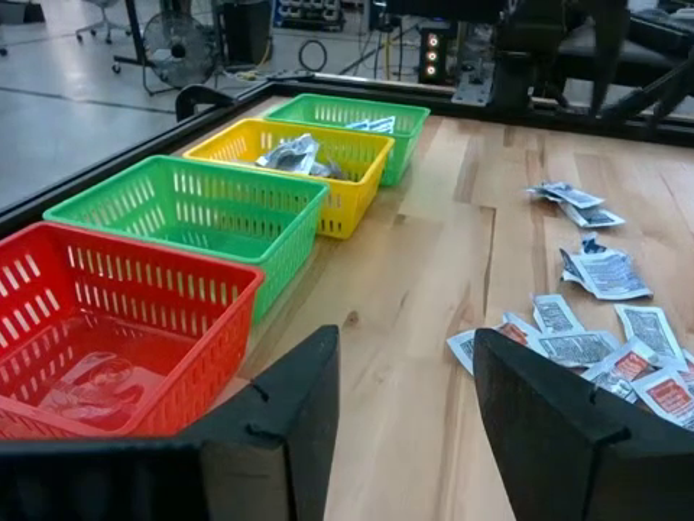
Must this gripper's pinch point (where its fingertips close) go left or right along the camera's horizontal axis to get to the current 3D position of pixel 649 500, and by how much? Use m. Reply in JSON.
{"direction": "right", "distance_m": 0.018}

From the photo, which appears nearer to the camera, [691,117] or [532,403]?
[532,403]

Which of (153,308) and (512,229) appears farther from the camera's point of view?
(512,229)

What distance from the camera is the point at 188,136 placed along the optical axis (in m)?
0.602

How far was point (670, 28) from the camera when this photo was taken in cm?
98.6

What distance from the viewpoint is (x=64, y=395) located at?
26.5 cm

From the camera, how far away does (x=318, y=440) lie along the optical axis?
0.258ft

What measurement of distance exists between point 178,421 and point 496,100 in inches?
27.31

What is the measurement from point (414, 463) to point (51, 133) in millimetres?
3300

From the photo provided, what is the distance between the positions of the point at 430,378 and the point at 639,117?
0.638m

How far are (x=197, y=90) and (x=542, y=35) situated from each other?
1.600 ft

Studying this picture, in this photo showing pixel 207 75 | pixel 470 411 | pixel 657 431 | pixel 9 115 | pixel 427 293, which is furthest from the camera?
pixel 207 75

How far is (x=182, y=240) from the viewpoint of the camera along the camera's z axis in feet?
1.355

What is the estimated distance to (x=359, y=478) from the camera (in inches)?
8.96

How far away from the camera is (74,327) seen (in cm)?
30.8

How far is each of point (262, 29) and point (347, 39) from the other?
3.253 ft

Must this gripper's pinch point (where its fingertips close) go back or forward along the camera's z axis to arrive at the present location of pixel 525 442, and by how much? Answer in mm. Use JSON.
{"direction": "back", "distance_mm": 31}

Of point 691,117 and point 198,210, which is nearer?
point 198,210

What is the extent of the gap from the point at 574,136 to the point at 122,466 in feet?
2.469

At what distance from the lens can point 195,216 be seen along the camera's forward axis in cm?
42.0

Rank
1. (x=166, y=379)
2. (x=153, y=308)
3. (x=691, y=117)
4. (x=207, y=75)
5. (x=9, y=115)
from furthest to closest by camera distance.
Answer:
(x=207, y=75) > (x=9, y=115) > (x=691, y=117) > (x=153, y=308) > (x=166, y=379)

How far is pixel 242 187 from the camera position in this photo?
1.283 ft

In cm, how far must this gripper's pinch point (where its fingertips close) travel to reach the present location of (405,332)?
20.9

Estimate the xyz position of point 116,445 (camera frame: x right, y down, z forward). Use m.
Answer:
(-0.017, 0.014, 0.036)

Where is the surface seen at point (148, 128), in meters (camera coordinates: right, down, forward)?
(-1.234, -0.822, 2.963)

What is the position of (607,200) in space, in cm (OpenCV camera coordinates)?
(28.7, -6.6, 50.0)

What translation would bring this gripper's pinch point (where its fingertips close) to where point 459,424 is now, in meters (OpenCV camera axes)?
(0.047, 0.070, 0.145)
